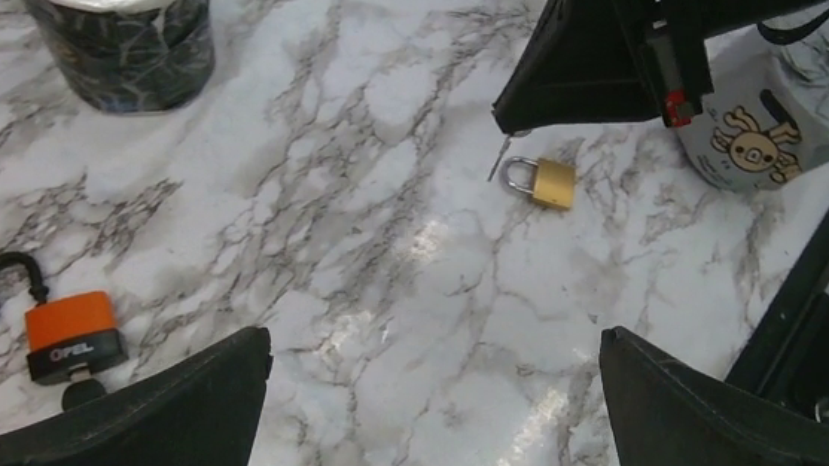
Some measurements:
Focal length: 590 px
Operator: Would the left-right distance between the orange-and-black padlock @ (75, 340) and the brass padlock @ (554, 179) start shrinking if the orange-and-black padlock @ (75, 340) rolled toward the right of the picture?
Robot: yes
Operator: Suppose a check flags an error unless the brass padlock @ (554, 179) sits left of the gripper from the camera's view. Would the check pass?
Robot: no
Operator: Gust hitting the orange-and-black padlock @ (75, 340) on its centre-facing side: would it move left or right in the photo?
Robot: left
